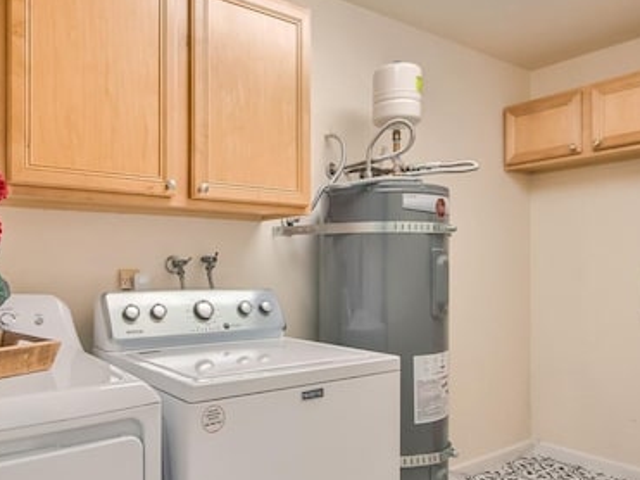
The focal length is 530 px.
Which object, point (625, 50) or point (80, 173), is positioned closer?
point (80, 173)

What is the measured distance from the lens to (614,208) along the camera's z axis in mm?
3430

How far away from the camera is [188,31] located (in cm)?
172

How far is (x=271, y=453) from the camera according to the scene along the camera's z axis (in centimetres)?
131

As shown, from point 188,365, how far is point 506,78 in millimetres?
3000

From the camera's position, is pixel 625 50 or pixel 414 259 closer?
pixel 414 259

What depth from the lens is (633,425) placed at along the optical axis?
3311mm

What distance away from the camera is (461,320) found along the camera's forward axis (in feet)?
10.6

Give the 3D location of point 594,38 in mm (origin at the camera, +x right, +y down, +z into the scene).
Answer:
(1509, -1124, 3342)

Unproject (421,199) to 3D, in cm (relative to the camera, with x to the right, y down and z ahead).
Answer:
(37, -15, 214)

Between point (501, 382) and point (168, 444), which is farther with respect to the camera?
point (501, 382)

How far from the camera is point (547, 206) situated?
3.70 metres

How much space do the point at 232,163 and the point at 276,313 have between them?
582 millimetres

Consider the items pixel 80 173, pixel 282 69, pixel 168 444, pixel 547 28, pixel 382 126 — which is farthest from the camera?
pixel 547 28

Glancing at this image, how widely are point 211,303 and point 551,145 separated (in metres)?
2.44

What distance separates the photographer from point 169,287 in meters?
2.02

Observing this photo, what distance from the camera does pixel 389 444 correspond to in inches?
63.4

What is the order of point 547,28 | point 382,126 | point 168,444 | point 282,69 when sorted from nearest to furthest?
point 168,444, point 282,69, point 382,126, point 547,28

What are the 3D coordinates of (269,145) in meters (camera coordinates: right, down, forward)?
(-0.19, -0.33, 1.91)

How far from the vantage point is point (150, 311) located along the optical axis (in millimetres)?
1651

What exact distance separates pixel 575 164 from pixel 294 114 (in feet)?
7.14

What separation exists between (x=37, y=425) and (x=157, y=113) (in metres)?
1.03

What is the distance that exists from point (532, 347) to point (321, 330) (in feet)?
6.65
